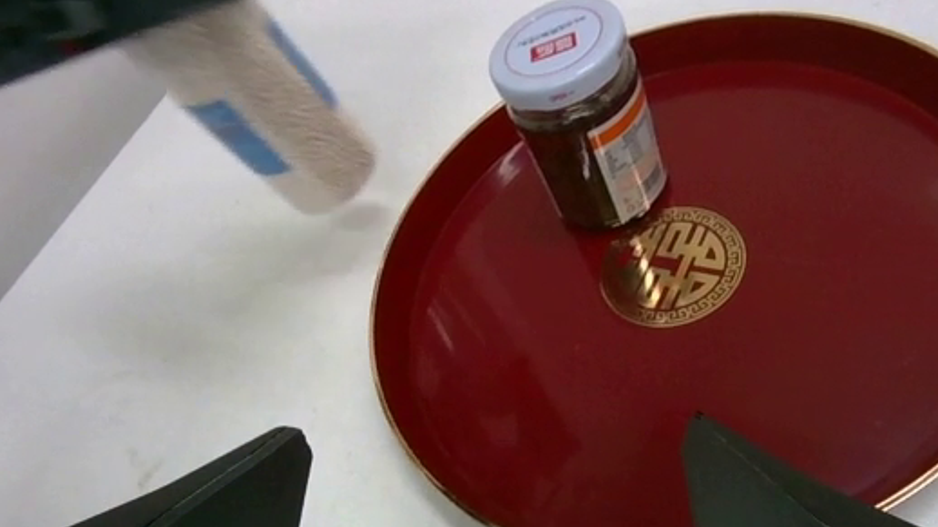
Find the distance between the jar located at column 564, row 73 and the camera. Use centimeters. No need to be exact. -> About 29 cm.
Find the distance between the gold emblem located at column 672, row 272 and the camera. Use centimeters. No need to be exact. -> About 34 cm.
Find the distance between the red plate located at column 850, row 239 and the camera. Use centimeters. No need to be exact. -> About 31 cm.
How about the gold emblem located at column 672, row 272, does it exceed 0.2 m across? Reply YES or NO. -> NO.
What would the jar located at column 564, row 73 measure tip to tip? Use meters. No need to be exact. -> About 0.11 m.
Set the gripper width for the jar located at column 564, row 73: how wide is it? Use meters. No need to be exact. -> About 0.06 m.
